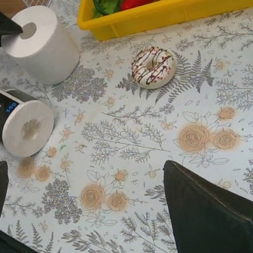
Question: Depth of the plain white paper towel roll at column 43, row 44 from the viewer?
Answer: Depth: 48.8 centimeters.

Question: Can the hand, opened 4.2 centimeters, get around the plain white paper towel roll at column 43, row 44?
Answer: no

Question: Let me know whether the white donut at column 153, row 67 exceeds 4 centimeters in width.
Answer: yes

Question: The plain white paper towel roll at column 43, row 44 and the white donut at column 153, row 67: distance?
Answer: About 18.3 centimeters.

